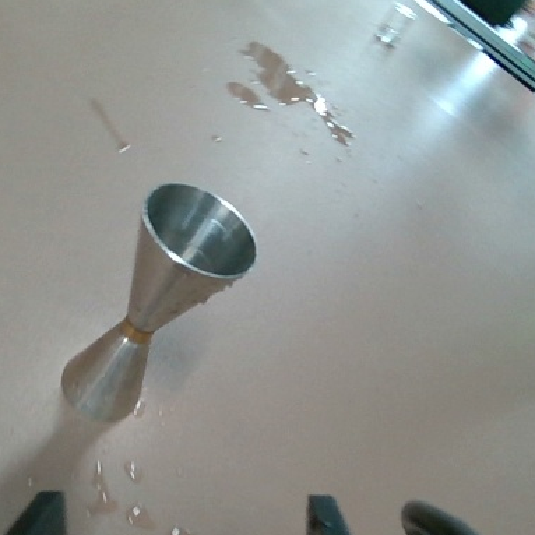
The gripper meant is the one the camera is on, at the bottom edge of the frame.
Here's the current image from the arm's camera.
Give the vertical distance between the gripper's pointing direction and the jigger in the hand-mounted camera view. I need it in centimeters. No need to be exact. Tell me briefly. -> Looks like 7 cm up.
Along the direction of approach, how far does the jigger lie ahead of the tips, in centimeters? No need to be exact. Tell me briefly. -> 5 cm more.
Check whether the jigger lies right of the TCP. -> No.
